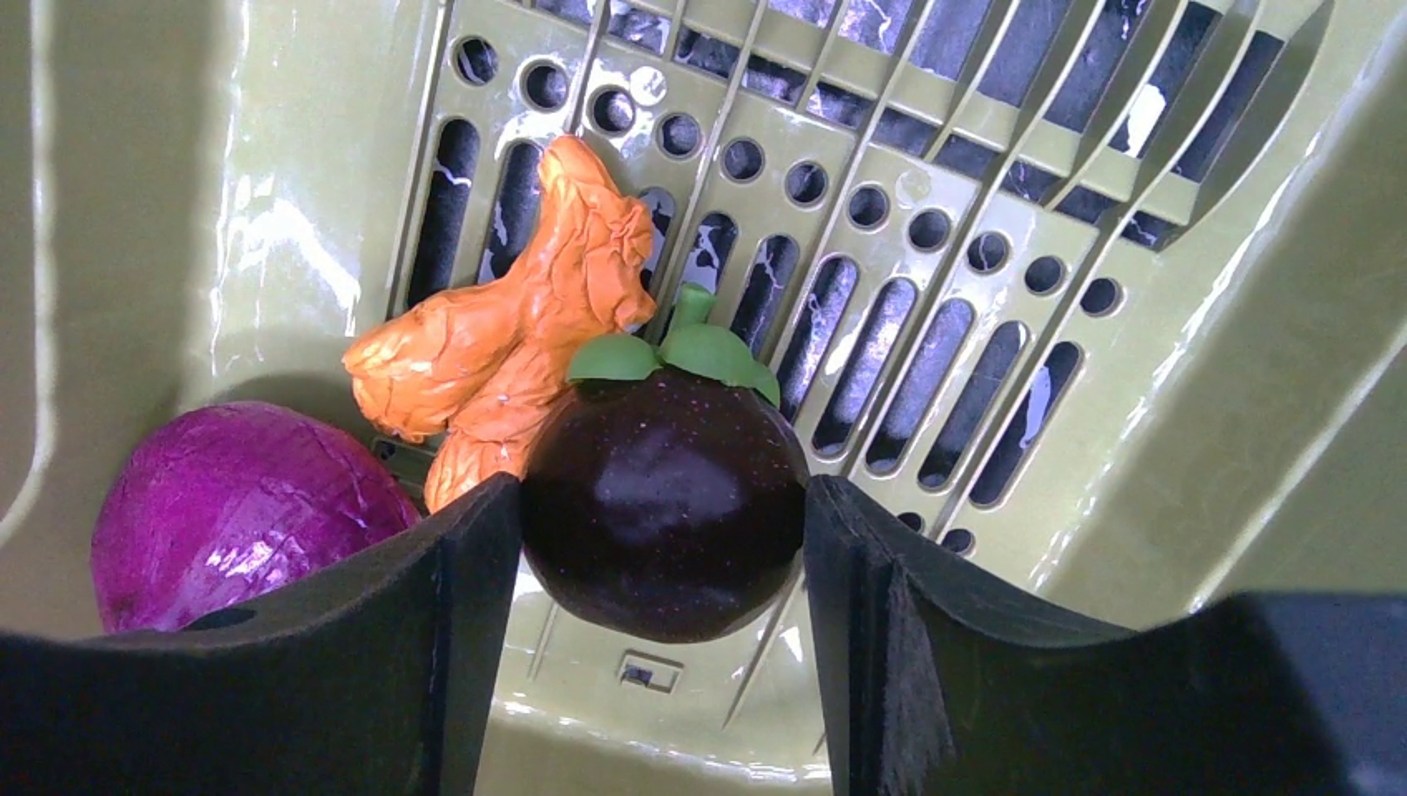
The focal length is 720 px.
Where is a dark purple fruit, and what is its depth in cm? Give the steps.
Position in the image: (666, 465)
Edge pixels: (527, 465), (800, 543)
Size in pixels = √((800 - 527)² + (543 - 465)²) = 284 px
Physical size ≈ 5.7 cm
Depth = focal length × physical size / size in pixels = 720 × 5.7 / 284 = 14.5 cm
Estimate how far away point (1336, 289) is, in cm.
15.6
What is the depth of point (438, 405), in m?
0.170
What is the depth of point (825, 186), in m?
0.174
